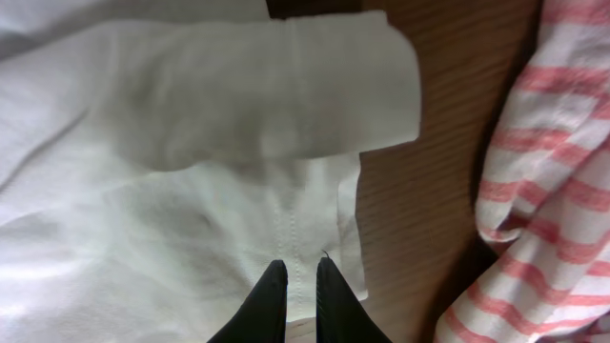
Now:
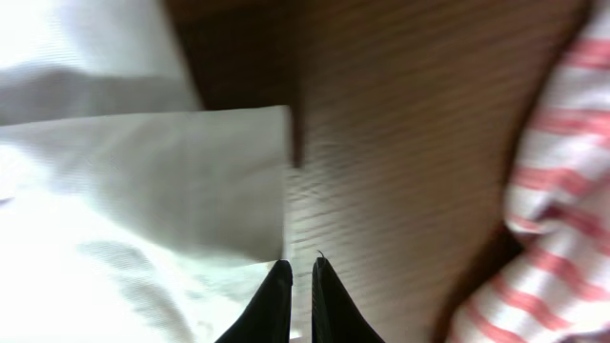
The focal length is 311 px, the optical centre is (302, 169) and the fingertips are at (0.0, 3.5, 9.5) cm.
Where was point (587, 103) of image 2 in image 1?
[538, 122]
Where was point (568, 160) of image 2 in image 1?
[527, 174]
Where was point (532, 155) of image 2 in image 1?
[496, 171]
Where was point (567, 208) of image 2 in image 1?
[530, 217]
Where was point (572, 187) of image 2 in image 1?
[532, 197]
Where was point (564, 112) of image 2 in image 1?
[519, 132]
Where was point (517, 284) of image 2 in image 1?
[489, 290]
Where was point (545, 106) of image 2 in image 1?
[503, 125]
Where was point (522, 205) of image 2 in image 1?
[490, 216]
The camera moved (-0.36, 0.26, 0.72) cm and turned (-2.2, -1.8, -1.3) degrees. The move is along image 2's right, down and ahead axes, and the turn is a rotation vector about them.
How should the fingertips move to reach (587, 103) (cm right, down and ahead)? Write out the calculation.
In image 1: (538, 122)
Lens distortion: small
With the camera's turn undone = (538, 122) rotated by (2.2, 1.8, 1.3) degrees = (557, 114)
Disparity in x = 557 - 587 = -30 px
Pixels from centre = 557 - 302 = 255 px
Depth = (focal length × move right - pixels from centre × move ahead) / disparity = (311 × (-0.36) - 255 × 0.72) / (-30) = (-111.96 - 183.6) / (-30) = -295.56 / (-30) = 9.9 cm
Right of the camera ≈ 9.2 cm
Down from the camera ≈ -2.1 cm
From the fingertips = (right, down, depth) - fingertips = (9.2, -2.1, 9.9) - (0.0, 3.5, 9.5) = (9.2, -5.6, 0.4) cm
If I closed now, would that point be between the fingertips? no
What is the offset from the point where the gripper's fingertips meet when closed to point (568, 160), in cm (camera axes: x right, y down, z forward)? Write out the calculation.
In image 1: (527, 174)
Lens distortion: small
With the camera's turn undone = (527, 174) rotated by (2.2, 1.8, 1.3) degrees = (542, 167)
Disparity in x = 542 - 568 = -26 px
Pixels from centre = 542 - 302 = 240 px
Depth = (focal length × move right - pixels from centre × move ahead) / disparity = (311 × (-0.36) - 240 × 0.72) / (-26) = (-111.96 - 172.8) / (-26) = -284.76 / (-26) = 11.0 cm
Right of the camera ≈ 9.6 cm
Down from the camera ≈ -0.3 cm
From the fingertips = (right, down, depth) - fingertips = (9.6, -0.3, 11.0) - (0.0, 3.5, 9.5) = (9.6, -3.8, 1.5) cm
If I closed now, would that point be between the fingertips? no
